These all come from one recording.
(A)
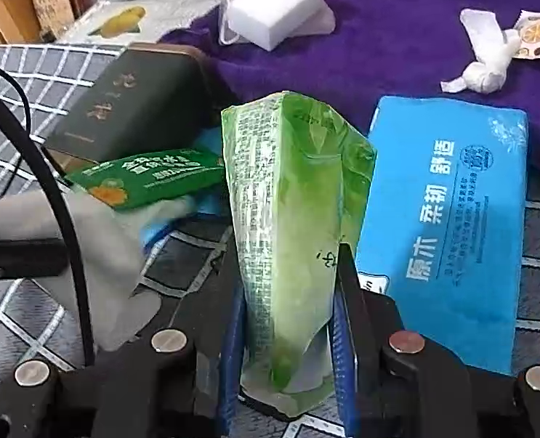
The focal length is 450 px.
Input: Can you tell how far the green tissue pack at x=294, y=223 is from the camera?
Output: ~101 mm
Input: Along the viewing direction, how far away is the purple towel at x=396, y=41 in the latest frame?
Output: ~351 mm
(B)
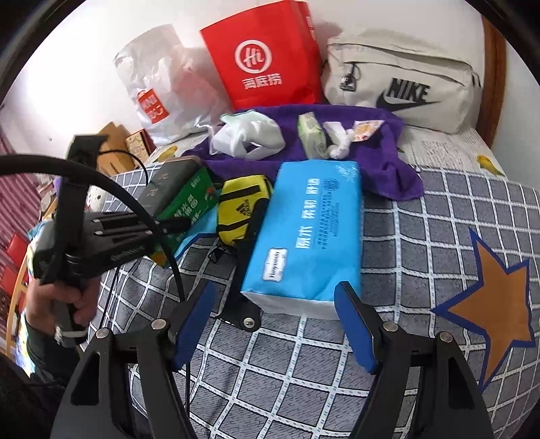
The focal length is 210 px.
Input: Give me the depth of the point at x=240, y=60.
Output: ~344 mm
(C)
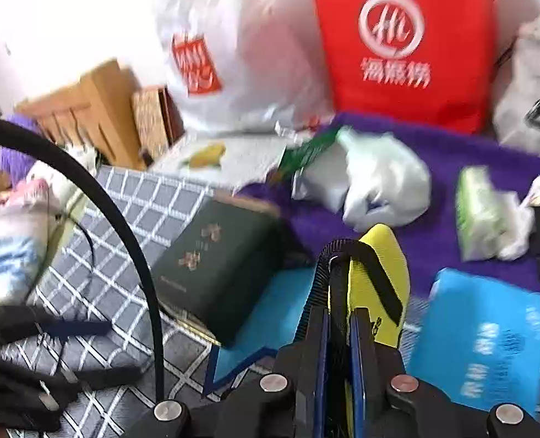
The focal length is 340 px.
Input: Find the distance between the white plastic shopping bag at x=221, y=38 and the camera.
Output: ~405 mm
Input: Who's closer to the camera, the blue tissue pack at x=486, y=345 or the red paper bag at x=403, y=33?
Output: the blue tissue pack
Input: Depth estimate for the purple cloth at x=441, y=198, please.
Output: ~322 mm
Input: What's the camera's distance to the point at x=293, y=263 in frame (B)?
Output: ~150 mm
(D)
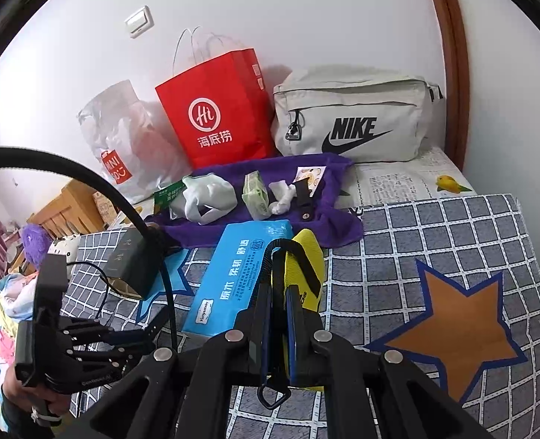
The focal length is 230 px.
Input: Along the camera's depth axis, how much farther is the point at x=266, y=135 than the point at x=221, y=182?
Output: ~89 mm
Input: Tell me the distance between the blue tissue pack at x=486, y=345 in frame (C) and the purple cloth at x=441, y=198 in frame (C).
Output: ~202 mm
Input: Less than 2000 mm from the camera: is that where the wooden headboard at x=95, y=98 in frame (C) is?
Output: yes
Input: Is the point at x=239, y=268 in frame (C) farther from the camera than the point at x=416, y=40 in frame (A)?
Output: no
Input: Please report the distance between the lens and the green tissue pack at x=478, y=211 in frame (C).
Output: ~231 mm
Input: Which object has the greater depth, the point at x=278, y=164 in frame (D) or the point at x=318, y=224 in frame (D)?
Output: the point at x=278, y=164 in frame (D)
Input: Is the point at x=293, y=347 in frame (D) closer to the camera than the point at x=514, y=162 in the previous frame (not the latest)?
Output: yes
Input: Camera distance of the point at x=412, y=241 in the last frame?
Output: ~254 mm
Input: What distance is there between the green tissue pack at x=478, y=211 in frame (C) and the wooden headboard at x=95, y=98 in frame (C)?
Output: ~1027 mm
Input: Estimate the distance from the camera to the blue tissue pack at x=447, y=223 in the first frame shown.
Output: ~183 mm
